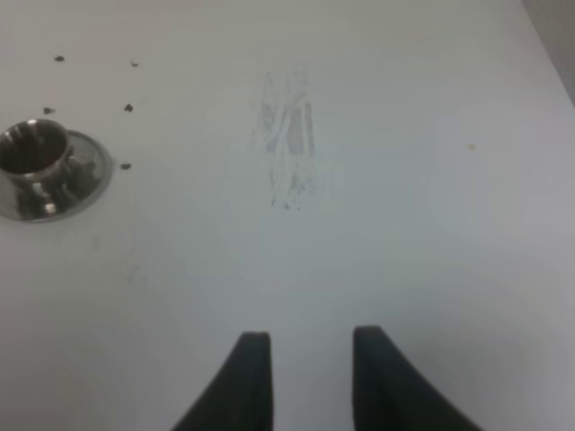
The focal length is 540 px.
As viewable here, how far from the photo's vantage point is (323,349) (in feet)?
1.184

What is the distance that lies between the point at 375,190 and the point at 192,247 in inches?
6.01

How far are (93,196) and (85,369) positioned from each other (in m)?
0.357

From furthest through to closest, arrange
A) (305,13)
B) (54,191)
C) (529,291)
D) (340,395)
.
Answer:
1. (305,13)
2. (54,191)
3. (529,291)
4. (340,395)

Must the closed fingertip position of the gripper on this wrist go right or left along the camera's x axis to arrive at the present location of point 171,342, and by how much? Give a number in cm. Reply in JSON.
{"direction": "left", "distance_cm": 8.1}

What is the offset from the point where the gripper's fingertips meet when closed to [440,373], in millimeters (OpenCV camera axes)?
(95, 69, 231)

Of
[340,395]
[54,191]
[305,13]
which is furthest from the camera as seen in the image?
[305,13]

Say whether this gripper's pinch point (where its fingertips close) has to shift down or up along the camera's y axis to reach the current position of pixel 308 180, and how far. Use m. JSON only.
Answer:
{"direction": "up", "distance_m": 0.063}

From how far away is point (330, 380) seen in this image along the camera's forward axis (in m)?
0.349

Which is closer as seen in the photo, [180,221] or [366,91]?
[180,221]

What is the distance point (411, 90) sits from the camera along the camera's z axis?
0.508 m

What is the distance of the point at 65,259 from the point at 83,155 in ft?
0.303

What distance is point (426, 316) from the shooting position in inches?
14.73

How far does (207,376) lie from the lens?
1.153 ft

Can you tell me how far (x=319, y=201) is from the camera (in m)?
0.434

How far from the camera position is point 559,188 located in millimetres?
439

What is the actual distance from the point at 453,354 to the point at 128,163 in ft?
0.974

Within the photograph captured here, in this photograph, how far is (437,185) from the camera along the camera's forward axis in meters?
0.441

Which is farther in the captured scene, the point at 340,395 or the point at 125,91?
the point at 125,91

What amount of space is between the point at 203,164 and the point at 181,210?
5.0 centimetres

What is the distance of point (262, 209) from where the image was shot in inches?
16.95

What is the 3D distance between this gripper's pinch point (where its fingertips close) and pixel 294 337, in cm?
25.1

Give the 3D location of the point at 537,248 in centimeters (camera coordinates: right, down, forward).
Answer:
(18.7, 2.1, 40.5)

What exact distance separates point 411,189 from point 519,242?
9.0 cm

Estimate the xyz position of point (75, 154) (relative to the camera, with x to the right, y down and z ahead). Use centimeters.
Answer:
(-17.1, -5.2, 44.2)

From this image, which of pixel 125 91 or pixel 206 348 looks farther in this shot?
pixel 125 91

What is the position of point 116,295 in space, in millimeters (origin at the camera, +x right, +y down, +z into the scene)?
(-120, 54, 387)
